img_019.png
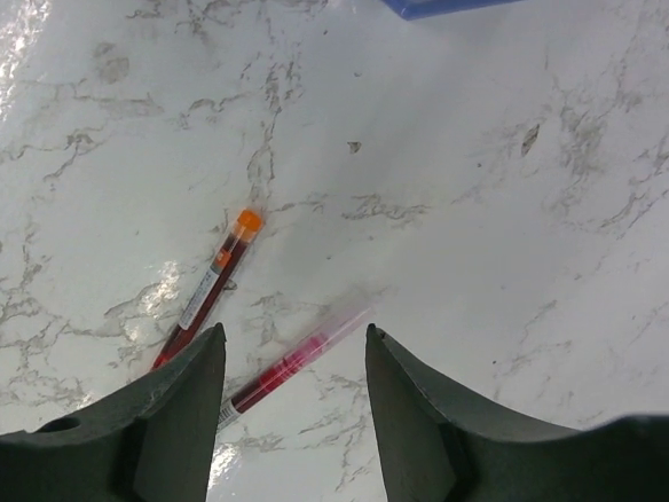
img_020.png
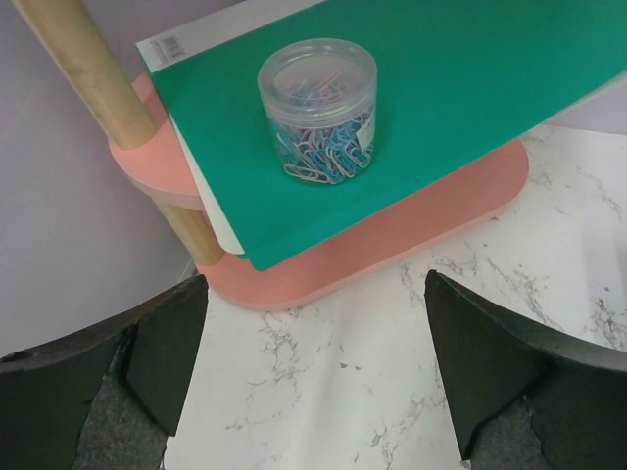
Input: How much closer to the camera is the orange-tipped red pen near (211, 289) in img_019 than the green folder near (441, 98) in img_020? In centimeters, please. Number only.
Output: 5.2
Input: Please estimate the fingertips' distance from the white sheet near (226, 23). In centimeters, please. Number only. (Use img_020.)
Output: 26.3
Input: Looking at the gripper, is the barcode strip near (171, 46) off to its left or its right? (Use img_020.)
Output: left
